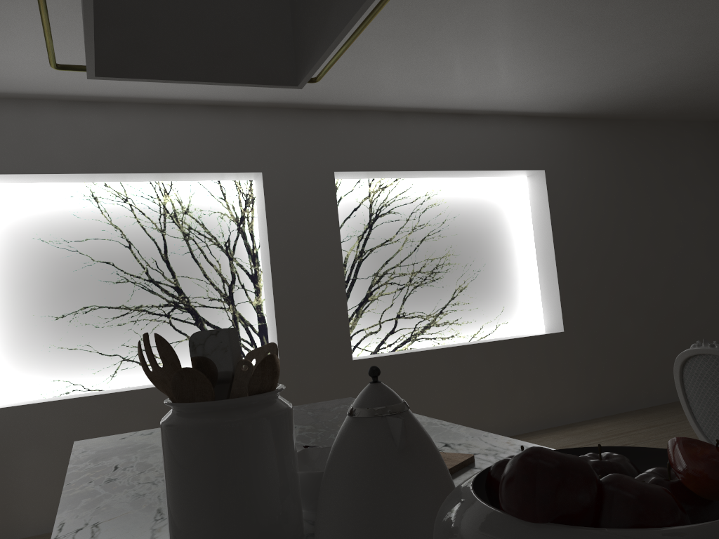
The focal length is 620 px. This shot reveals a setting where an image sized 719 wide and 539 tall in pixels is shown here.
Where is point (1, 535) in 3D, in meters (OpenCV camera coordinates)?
(-1.87, 1.39, 3.25)

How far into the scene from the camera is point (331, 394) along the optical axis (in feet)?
13.2

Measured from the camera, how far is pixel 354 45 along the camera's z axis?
3.22 m

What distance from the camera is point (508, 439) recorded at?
1296 millimetres

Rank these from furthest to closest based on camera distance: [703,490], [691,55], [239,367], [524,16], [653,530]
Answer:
[691,55]
[524,16]
[239,367]
[703,490]
[653,530]

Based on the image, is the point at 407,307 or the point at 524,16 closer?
the point at 524,16

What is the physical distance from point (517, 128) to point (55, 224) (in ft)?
10.9

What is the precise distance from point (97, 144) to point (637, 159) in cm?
419

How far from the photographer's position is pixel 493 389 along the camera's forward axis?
14.7ft

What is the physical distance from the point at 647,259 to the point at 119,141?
414cm

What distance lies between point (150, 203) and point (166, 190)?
14 cm

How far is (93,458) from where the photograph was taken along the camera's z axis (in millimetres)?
1533

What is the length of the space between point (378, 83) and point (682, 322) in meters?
3.37

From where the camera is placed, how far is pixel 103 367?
3.88m

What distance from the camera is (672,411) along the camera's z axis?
475 cm

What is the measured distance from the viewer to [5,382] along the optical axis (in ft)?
12.0

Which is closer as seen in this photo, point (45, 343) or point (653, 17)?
point (653, 17)

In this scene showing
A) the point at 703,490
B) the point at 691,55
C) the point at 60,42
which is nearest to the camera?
the point at 703,490

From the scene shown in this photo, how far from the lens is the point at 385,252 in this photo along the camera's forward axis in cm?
471

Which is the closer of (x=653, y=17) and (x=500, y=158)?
(x=653, y=17)

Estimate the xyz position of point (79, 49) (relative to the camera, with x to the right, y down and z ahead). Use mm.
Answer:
(-1325, -1042, 2948)

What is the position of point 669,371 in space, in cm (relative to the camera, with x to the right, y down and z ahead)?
(256, 84, 514)

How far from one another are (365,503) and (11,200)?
12.6ft
